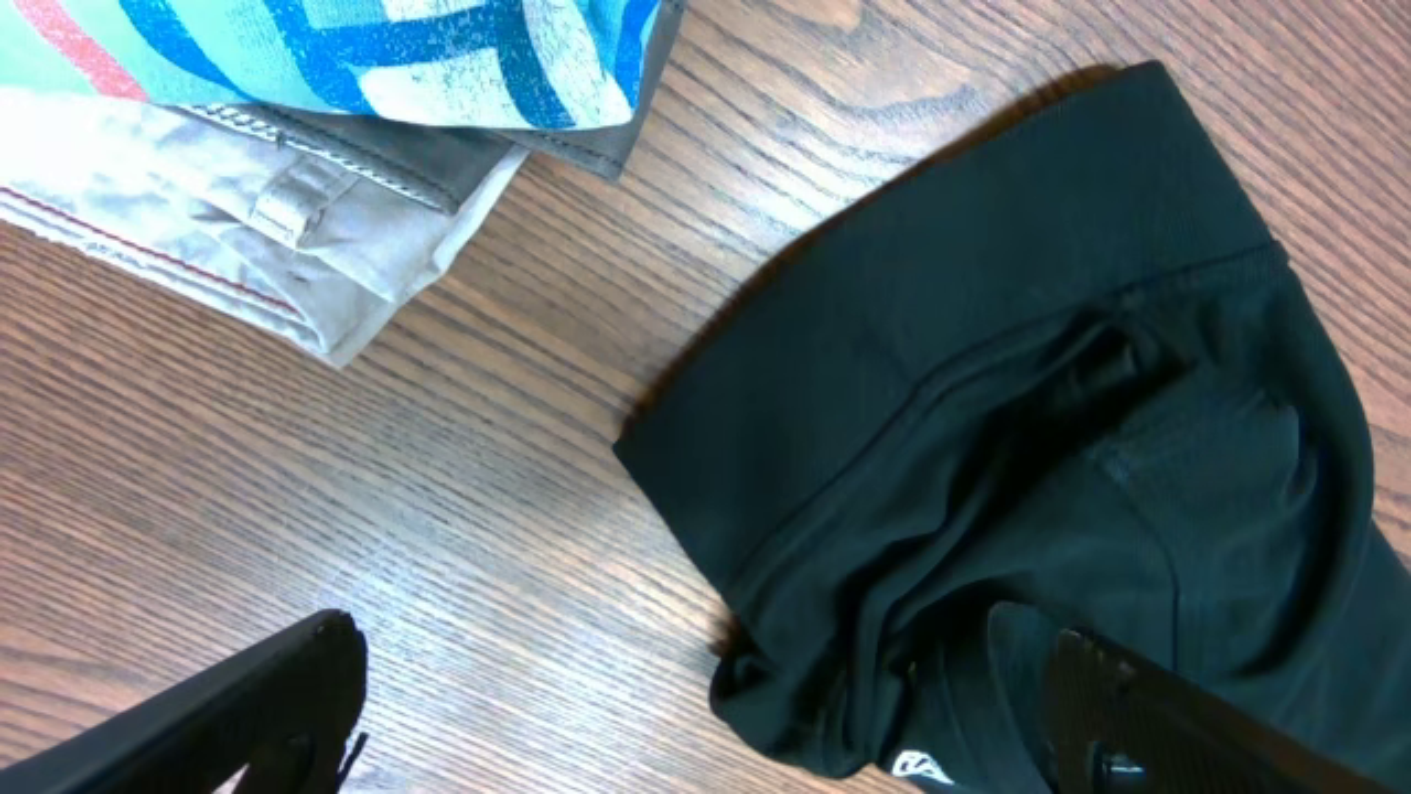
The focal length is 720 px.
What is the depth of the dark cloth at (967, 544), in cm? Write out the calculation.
Real size: about 18.6 cm
Edge pixels: (744, 630), (1355, 395)
Size in pixels = sqrt((1355 - 744)^2 + (630 - 395)^2) = 655 px
Depth = focal length * real size / size in pixels = 720 * 18.6 / 655 = 20.4 cm
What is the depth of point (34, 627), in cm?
21.5
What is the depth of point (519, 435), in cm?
21.5
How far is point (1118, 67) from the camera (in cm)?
20.5
